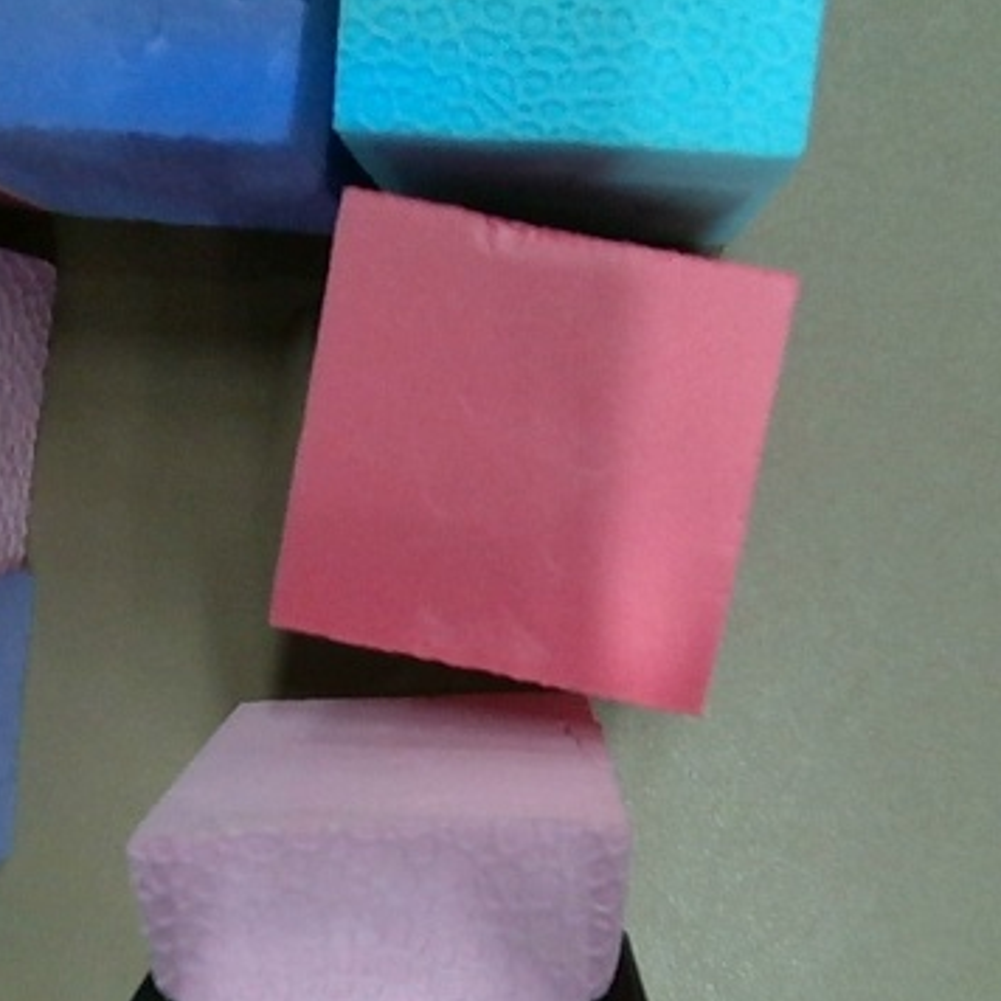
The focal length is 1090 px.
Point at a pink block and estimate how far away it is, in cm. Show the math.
Position in the image: (380, 887)
Opposite edges: (156, 974), (611, 974)
Span in pixels = 611 − 156 = 455 px
True span ≈ 5.3 cm
Distance from the camera = focal length × true span / span in pixels = 1090 × 5.3 / 455 = 12.7 cm
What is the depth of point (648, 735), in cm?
20.9
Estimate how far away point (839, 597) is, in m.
0.203
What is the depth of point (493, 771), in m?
0.139
